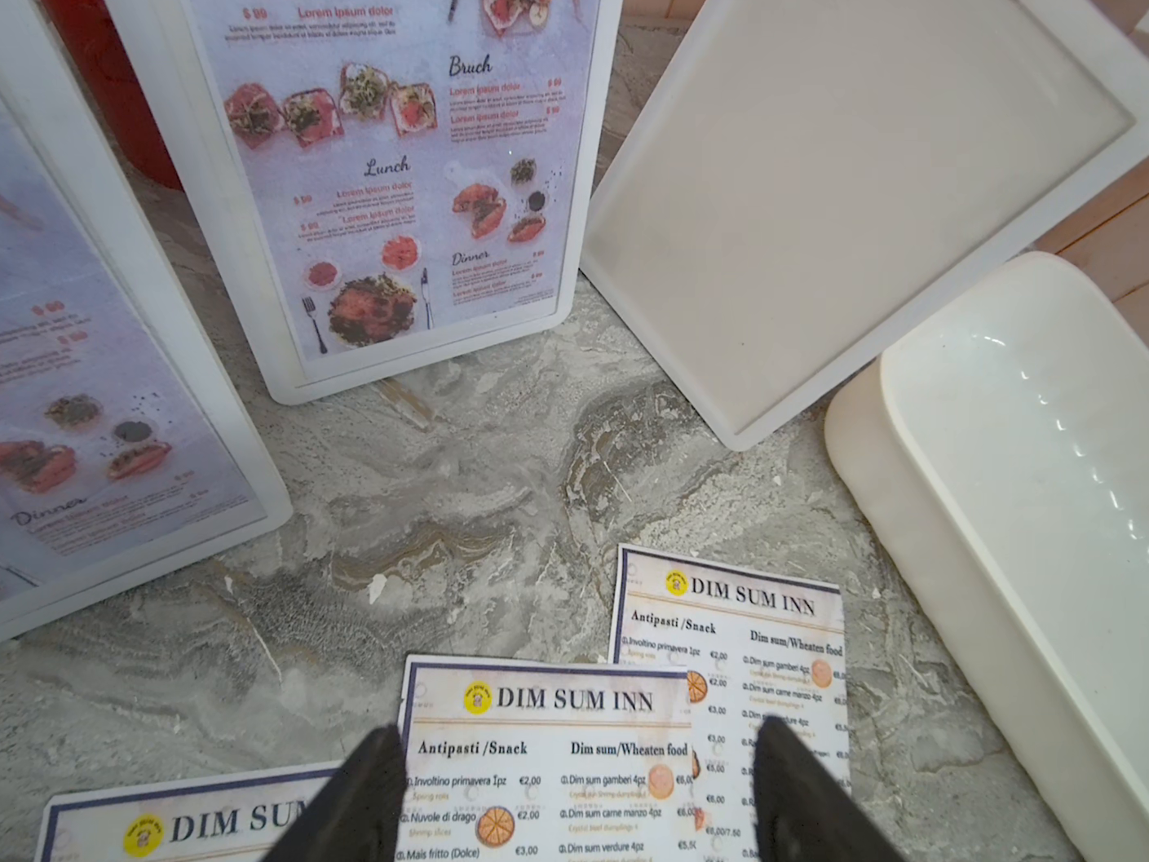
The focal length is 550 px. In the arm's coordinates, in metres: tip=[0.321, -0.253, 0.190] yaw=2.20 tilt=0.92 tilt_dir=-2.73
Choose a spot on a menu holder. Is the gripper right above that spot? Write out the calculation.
Menu holder: at (376, 80)
Where the gripper would land: (472, 711)
Gap right in the picture ~ -0.062 m
Gap up in the picture ~ 0.187 m
Picture right, in the arm's axes = (cos(yaw), sin(yaw)) = (cos(2.20), sin(2.20)) = (-0.589, 0.808)
Picture up, in the arm's axes = (-sin(yaw), cos(yaw)) = (-0.808, -0.589)
Move = gap right * picture right + gap up * picture up = -0.062 * (-0.589, 0.808) + 0.187 * (-0.808, -0.589) = (-0.115, -0.160) m
Goal = tip + move = (0.321, -0.253) + (-0.115, -0.160) = (0.206, -0.413) m
Length of the move = sqrt((-0.115)**2 + (-0.160)**2) = 0.197 m
Lined up (within 0.02 m)? 0.197 >= 0.02, so no
